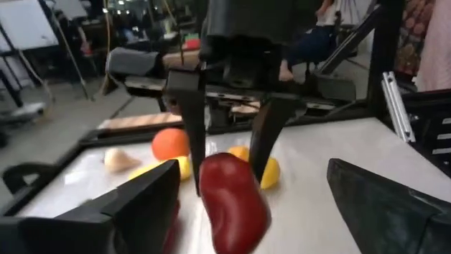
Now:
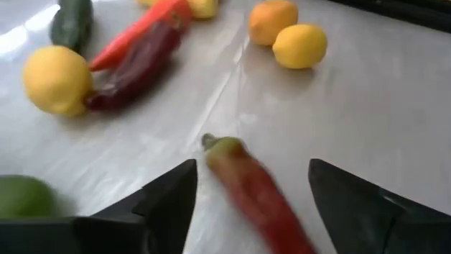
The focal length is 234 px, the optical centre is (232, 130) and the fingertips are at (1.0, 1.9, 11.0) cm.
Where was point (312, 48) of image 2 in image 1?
[272, 169]
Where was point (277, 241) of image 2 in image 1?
out of view
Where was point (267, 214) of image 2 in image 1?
out of view
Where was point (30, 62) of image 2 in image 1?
out of view
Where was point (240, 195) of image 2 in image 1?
out of view
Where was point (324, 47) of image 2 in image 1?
[279, 166]
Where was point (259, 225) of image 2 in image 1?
out of view
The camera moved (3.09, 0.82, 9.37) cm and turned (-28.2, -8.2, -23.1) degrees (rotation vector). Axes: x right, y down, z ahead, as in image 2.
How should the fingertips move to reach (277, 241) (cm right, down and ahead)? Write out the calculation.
Match in image 1: out of view, so can't triangulate
Depth ~ 16.0 cm
Right of the camera = (x - centre x) * depth / focal length = (277 - 232) * 16.0 / 234 = 3.1 cm
Down from the camera = (y - centre y) * depth / focal length = (241 - 130) * 16.0 / 234 = 7.6 cm
Offset = (right, down, depth) - fingertips = (3.1, 7.6, 16.0) - (1.0, 1.9, 11.0) = (2.1, 5.7, 5.0) cm
Would the fingertips close on that exact spot? no
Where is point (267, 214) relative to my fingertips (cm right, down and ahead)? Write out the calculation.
Match in image 1: out of view, so can't triangulate
Depth ~ 16.3 cm
Right of the camera = (x - centre x) * depth / focal length = (267 - 232) * 16.3 / 234 = 2.4 cm
Down from the camera = (y - centre y) * depth / focal length = (214 - 130) * 16.3 / 234 = 5.9 cm
Offset = (right, down, depth) - fingertips = (2.4, 5.9, 16.3) - (1.0, 1.9, 11.0) = (1.4, 4.0, 5.3) cm
Would the fingertips close on that exact spot? no
